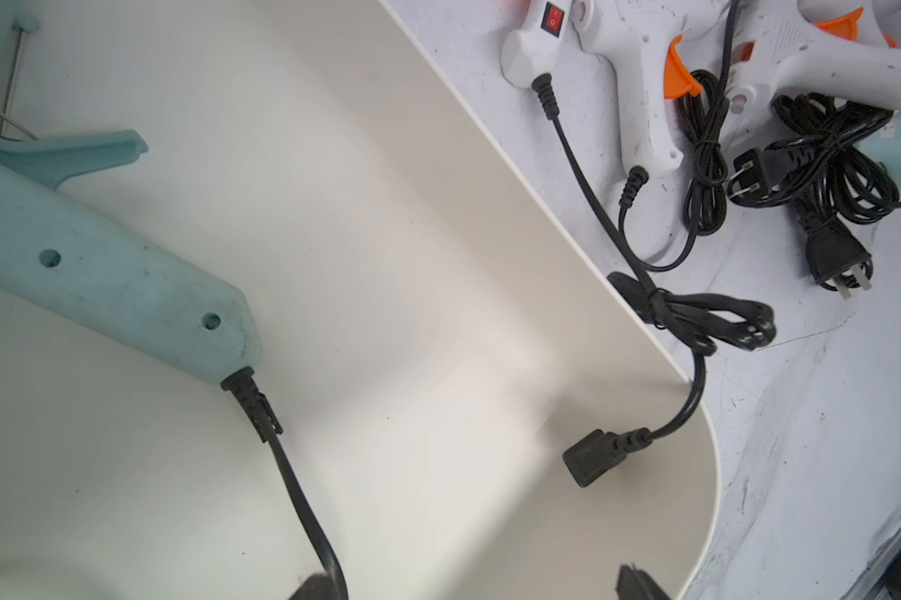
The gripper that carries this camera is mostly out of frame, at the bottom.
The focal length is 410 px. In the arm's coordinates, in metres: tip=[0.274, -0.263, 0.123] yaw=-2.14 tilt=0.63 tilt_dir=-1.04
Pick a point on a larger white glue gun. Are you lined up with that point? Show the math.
Larger white glue gun: pixel (629, 24)
Spot straight below the gripper: (395, 488)
Gap right in the image ≈ 0.119 m
Gap up in the image ≈ 0.224 m
Image right, in the arm's axes = (cos(yaw), sin(yaw)) = (cos(-2.14), sin(-2.14)) = (-0.539, -0.842)
Image up, in the arm's axes = (-sin(yaw), cos(yaw)) = (0.842, -0.539)
Move = gap right × image right + gap up × image up = 0.119 × (-0.539, -0.842) + 0.224 × (0.842, -0.539) = (0.124, -0.221) m
Goal = tip + move = (0.274, -0.263) + (0.124, -0.221) = (0.398, -0.484) m
Distance to move = √(0.124² + (-0.221)²) = 0.253 m
Lined up (within 0.02 m)? 0.253 ≥ 0.02, so no
